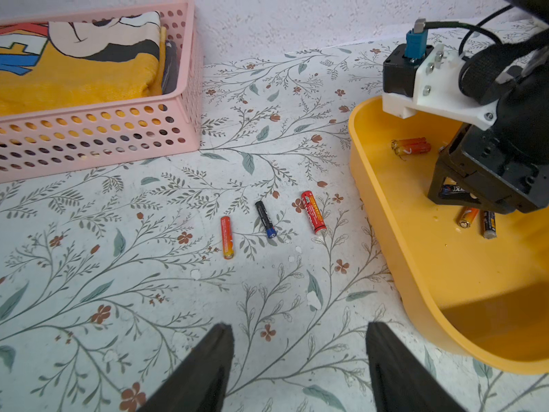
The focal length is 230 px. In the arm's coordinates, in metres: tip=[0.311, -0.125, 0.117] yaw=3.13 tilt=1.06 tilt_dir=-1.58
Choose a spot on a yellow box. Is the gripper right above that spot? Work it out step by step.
Yellow box: pixel (535, 299)
Where the gripper would land: (306, 352)
Error right in the picture ≈ 0.204 m
Error up in the picture ≈ 0.037 m
Picture right, in the arm's axes = (cos(yaw), sin(yaw)) = (cos(3.13), sin(3.13)) = (-1.000, 0.012)
Picture up, in the arm's axes = (-sin(yaw), cos(yaw)) = (-0.012, -1.000)
Move = error right * picture right + error up * picture up = 0.204 * (-1.000, 0.012) + 0.037 * (-0.012, -1.000) = (-0.204, -0.035) m
Target = tip + move = (0.311, -0.125) + (-0.204, -0.035) = (0.107, -0.160) m
Distance to move = sqrt((-0.204)^2 + (-0.035)^2) = 0.207 m
Lined up (within 0.02 m)? 0.207 >= 0.02, so no
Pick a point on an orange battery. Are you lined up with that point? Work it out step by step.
Orange battery: pixel (226, 228)
Where the gripper would land: (306, 352)
Error right in the picture ≈ -0.083 m
Error up in the picture ≈ 0.104 m
Picture right, in the arm's axes = (cos(yaw), sin(yaw)) = (cos(3.13), sin(3.13)) = (-1.000, 0.012)
Picture up, in the arm's axes = (-sin(yaw), cos(yaw)) = (-0.012, -1.000)
Move = error right * picture right + error up * picture up = -0.083 * (-1.000, 0.012) + 0.104 * (-0.012, -1.000) = (0.082, -0.105) m
Target = tip + move = (0.311, -0.125) + (0.082, -0.105) = (0.393, -0.230) m
Distance to move = sqrt(0.082^2 + (-0.105)^2) = 0.133 m
Lined up (within 0.02 m)? 0.133 >= 0.02, so no
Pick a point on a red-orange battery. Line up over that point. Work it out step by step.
Red-orange battery: pixel (313, 210)
Where the gripper would land: (306, 352)
Error right in the picture ≈ 0.007 m
Error up in the picture ≈ 0.121 m
Picture right, in the arm's axes = (cos(yaw), sin(yaw)) = (cos(3.13), sin(3.13)) = (-1.000, 0.012)
Picture up, in the arm's axes = (-sin(yaw), cos(yaw)) = (-0.012, -1.000)
Move = error right * picture right + error up * picture up = 0.007 * (-1.000, 0.012) + 0.121 * (-0.012, -1.000) = (-0.008, -0.121) m
Target = tip + move = (0.311, -0.125) + (-0.008, -0.121) = (0.303, -0.246) m
Distance to move = sqrt((-0.008)^2 + (-0.121)^2) = 0.121 m
Lined up already (within 0.02 m)? 0.121 >= 0.02, so no
